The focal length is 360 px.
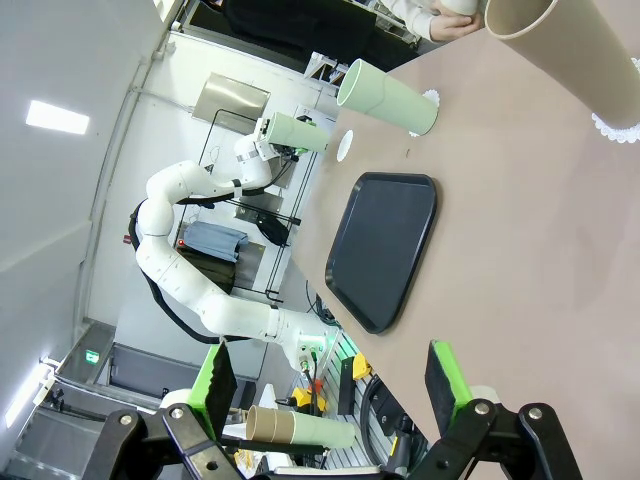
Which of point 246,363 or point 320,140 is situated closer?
point 320,140

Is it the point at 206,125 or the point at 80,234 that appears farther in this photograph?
the point at 206,125

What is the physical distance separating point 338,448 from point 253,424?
25.6 cm

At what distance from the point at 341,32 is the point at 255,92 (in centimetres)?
228.2

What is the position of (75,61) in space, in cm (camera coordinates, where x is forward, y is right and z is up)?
(198.6, -185.7, 140.2)

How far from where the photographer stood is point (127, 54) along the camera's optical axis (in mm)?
2843

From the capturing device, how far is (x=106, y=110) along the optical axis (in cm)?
297.8

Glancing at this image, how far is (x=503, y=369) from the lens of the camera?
31.9 cm

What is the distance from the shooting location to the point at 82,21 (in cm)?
177.7

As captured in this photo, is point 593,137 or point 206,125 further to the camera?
point 206,125

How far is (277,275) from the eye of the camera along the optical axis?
14.986ft

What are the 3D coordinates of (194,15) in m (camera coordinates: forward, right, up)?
(3.632, -1.608, 2.893)

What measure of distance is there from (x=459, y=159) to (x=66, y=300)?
4401mm

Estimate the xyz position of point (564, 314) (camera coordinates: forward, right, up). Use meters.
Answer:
(0.271, 0.213, -0.058)

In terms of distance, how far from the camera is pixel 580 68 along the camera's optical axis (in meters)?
0.197

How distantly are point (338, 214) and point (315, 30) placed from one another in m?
1.767

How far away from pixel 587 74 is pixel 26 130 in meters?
2.742

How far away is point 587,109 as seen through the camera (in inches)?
11.14

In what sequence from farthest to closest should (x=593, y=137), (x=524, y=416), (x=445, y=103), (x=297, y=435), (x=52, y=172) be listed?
(x=52, y=172)
(x=297, y=435)
(x=445, y=103)
(x=593, y=137)
(x=524, y=416)

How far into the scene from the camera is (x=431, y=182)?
52.3cm

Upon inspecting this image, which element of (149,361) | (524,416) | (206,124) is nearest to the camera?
(524,416)

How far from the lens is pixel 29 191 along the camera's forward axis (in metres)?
2.055

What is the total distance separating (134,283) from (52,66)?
2.834 metres
